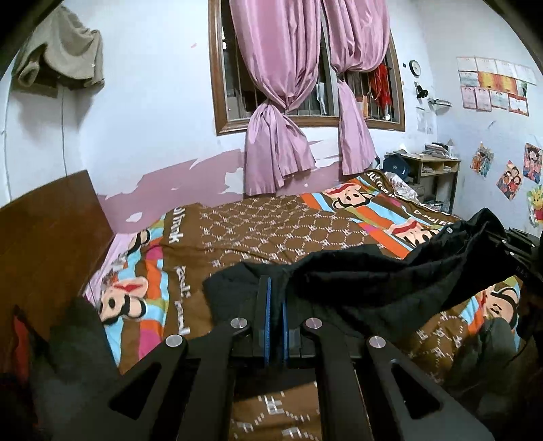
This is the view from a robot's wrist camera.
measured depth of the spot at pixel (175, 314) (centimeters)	51
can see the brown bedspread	yes
